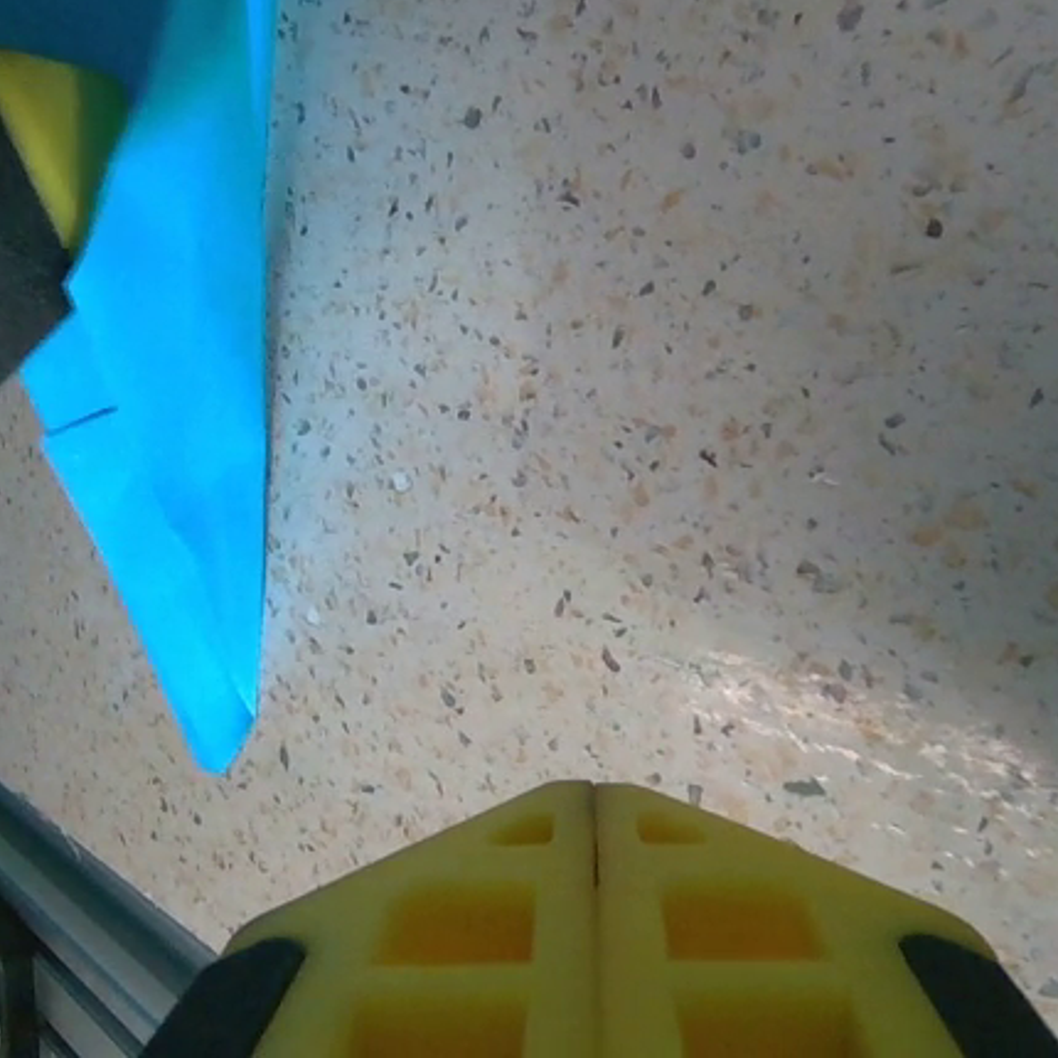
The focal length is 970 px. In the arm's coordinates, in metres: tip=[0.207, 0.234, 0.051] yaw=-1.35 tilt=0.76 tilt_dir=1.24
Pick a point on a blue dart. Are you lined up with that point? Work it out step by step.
Blue dart: at (188, 444)
Going straight down, the gripper lands at: (805, 716)
Gap right in the picture ≈ -0.123 m
Gap up in the picture ≈ 0.034 m
Picture right, in the arm's axes = (cos(yaw), sin(yaw)) = (cos(-1.35), sin(-1.35)) = (0.219, -0.976)
Picture up, in the arm's axes = (-sin(yaw), cos(yaw)) = (0.976, 0.219)
Move = gap right · picture right + gap up · picture up = -0.123 · (0.219, -0.976) + 0.034 · (0.976, 0.219) = (0.006, 0.127) m
Target = tip + move = (0.207, 0.234) + (0.006, 0.127) = (0.213, 0.361) m
Distance to move = √(0.006² + 0.127²) = 0.127 m
Lined up (within 0.02 m)? 0.127 ≥ 0.02, so no
